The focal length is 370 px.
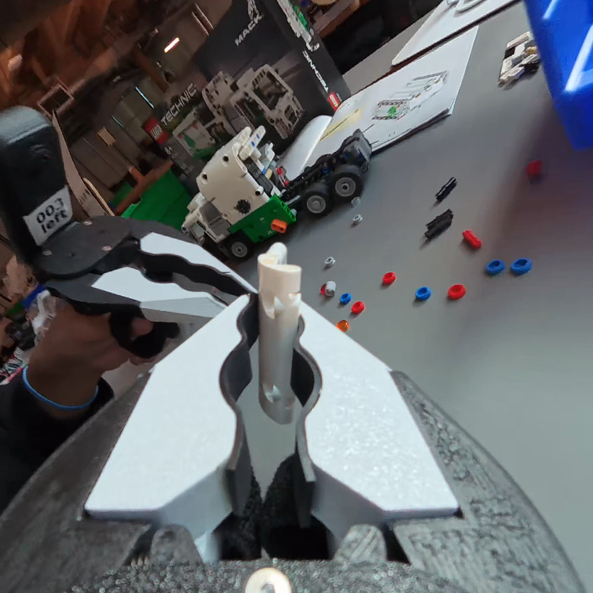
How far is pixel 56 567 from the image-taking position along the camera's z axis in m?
0.05

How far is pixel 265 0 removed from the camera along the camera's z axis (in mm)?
506

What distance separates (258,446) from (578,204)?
201 millimetres

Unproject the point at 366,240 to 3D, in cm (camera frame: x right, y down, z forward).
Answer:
(5.0, -4.0, 28.9)

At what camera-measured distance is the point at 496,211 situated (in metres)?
0.22

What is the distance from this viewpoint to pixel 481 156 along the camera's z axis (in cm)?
26.7

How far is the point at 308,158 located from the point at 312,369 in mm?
449

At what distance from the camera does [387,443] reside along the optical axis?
2.91 inches

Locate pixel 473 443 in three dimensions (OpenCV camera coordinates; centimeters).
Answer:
(3.6, 3.0, 7.5)

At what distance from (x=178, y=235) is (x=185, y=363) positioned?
20.3cm

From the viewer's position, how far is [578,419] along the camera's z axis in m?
0.12

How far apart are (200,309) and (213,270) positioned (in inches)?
1.22

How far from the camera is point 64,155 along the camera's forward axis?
1.24 meters

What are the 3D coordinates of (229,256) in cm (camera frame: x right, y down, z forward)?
(-8.1, -4.4, 43.9)

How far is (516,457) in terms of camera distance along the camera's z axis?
0.409 ft

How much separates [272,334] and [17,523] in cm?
8.0

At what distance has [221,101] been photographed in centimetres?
62.8
